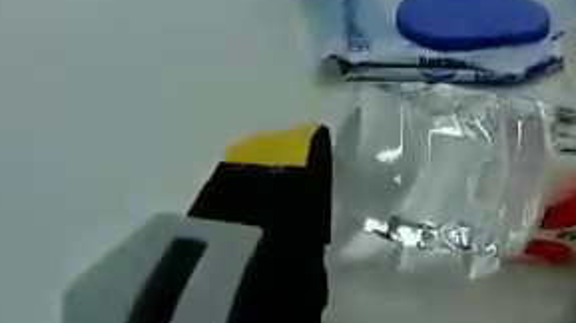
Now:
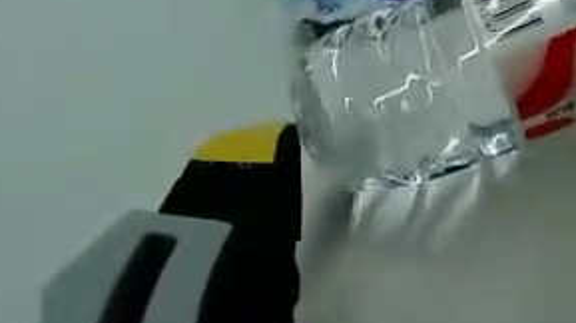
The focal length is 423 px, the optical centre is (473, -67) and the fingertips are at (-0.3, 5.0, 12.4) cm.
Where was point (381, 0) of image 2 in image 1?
[411, 46]
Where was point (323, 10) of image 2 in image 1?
[353, 49]
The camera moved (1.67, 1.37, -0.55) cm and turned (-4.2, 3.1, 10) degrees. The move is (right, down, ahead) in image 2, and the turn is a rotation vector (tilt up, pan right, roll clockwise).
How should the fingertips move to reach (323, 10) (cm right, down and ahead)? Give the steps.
In image 1: (353, 49)
Lens distortion: too large to triangulate
Estimated depth ≈ 21.7 cm
Right of the camera ≈ -8.1 cm
Down from the camera ≈ 4.2 cm
From the fingertips = (right, down, depth) - fingertips = (-8.1, 4.2, 21.7) - (-0.3, 5.0, 12.4) = (-7.8, -0.8, 9.3) cm
Between the fingers? no
